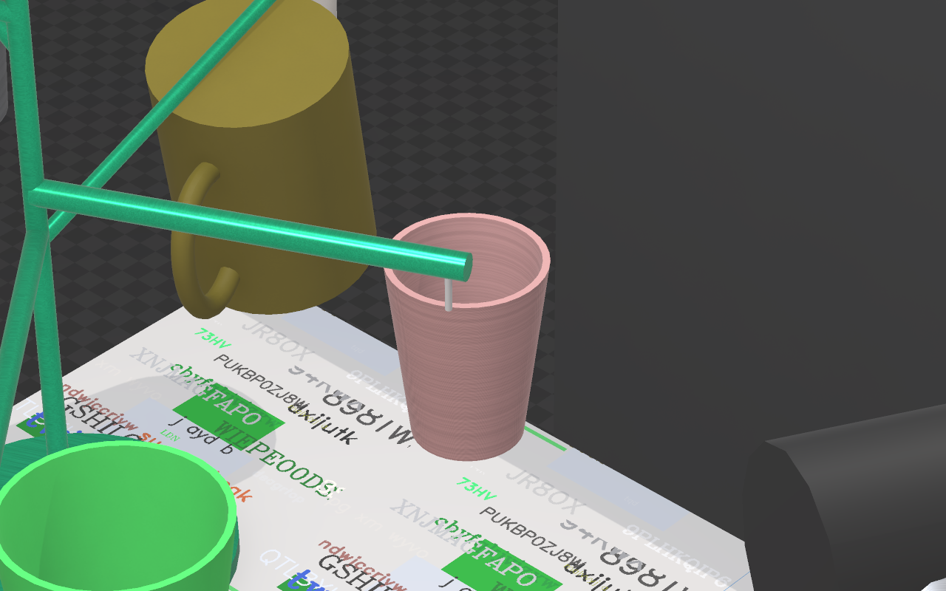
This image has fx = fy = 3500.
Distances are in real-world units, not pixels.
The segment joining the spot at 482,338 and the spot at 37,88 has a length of 6 ft.
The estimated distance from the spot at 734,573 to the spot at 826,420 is 1 ft.
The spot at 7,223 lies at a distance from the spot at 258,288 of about 5 ft.
